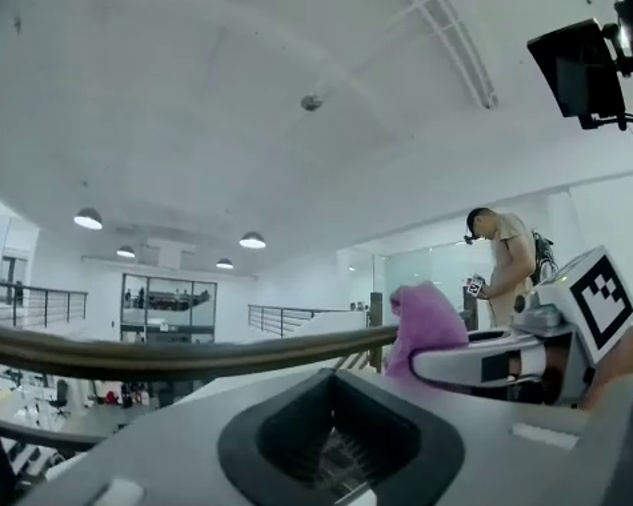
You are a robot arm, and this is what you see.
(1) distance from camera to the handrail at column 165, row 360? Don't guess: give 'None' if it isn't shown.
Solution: 1.0 ft.
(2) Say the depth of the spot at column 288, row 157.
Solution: 11.2 ft.
